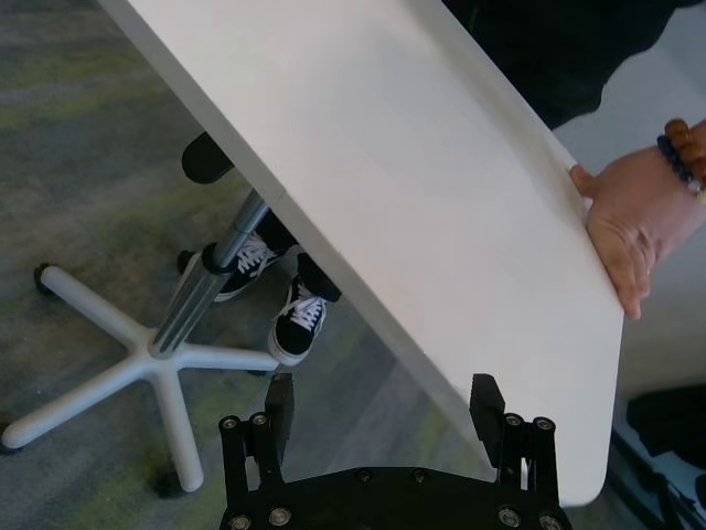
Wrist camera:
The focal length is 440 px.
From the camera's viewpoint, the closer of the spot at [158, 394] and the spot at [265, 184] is the spot at [265, 184].
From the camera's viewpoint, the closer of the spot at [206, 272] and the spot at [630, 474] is the spot at [206, 272].
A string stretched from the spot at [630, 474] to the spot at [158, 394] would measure 1642 millimetres.
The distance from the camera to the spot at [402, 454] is 1105 millimetres.
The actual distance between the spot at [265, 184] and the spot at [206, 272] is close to 408 millimetres.
